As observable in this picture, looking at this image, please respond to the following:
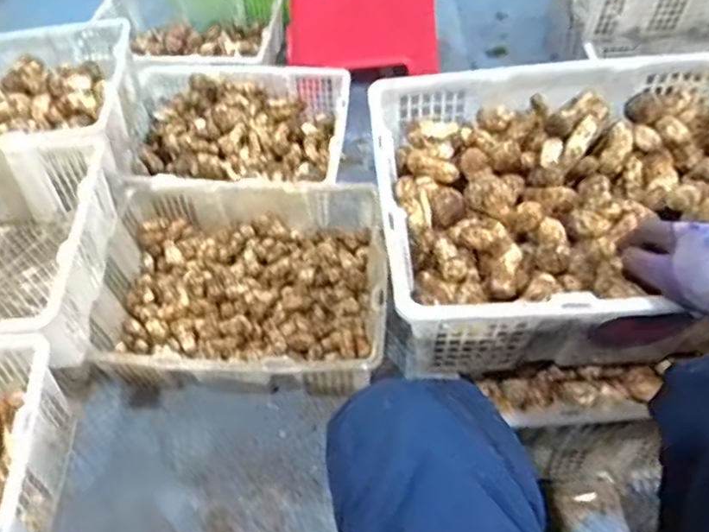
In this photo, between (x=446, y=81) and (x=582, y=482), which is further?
(x=582, y=482)

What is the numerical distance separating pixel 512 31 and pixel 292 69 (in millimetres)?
703

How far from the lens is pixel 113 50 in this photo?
1.090 m

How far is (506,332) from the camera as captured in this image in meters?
0.620

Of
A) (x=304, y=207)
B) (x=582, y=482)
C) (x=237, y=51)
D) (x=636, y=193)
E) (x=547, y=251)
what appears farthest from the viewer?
(x=237, y=51)

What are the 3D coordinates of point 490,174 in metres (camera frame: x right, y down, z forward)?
(0.157, -0.108, 0.729)

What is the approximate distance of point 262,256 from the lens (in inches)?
42.68

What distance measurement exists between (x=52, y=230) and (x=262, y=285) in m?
0.372

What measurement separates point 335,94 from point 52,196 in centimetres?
57.8

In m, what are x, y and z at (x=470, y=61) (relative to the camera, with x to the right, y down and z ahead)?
(0.288, -0.516, 1.547)

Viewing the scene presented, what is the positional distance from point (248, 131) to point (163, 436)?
0.592m

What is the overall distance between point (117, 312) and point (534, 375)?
663 mm

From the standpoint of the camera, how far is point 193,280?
41.63 inches

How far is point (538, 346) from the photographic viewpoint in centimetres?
65.8

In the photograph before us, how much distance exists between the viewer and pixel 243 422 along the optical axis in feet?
3.314

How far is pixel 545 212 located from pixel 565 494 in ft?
1.485

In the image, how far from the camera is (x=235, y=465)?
96.7 centimetres

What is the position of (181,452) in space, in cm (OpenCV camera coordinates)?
(-27.0, 28.7, 97.3)

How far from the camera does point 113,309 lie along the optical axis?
101.4cm

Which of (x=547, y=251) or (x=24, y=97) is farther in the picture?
(x=24, y=97)

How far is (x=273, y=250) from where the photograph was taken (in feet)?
3.575

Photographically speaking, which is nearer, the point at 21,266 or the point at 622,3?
the point at 21,266

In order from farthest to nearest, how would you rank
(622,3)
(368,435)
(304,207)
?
(622,3)
(304,207)
(368,435)
